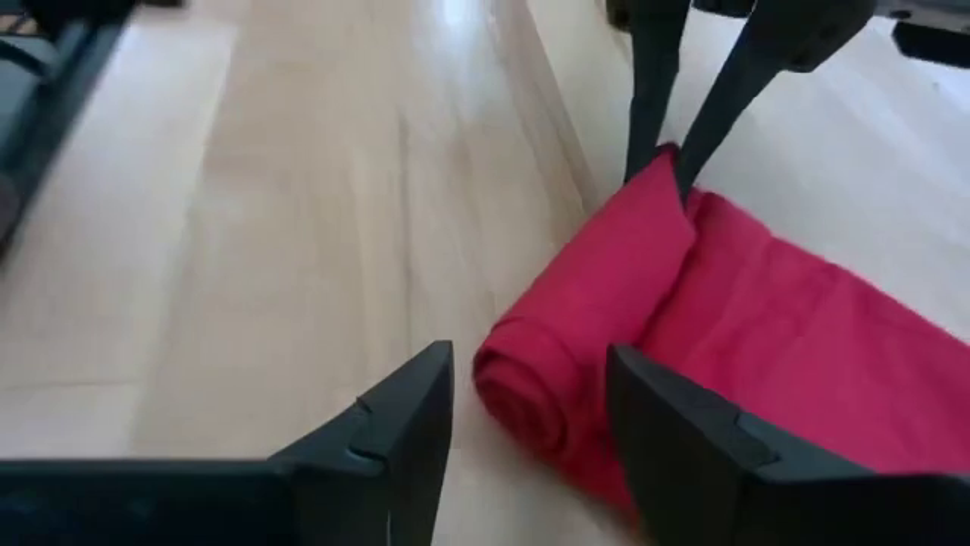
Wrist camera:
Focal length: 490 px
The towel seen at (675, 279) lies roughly 7 centimeters from the fingertips.
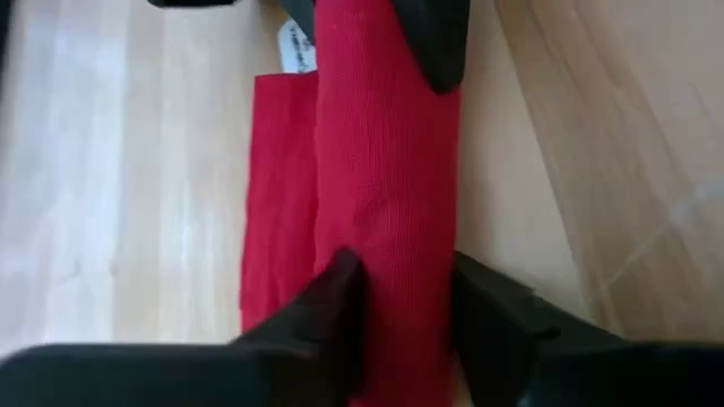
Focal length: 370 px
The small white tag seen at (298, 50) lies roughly 11 centimeters from the fingertips.
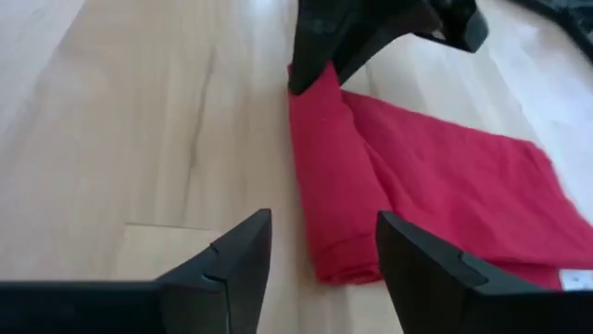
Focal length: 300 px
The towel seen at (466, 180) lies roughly 14 centimeters from the fingertips.
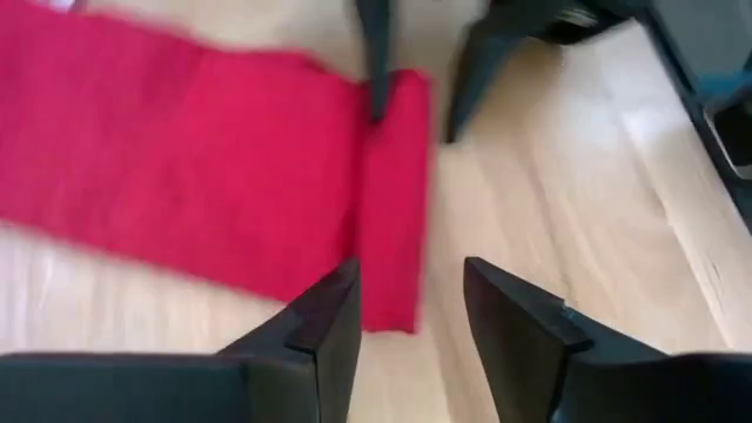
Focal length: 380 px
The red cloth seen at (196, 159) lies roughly 14 centimeters from the fingertips.
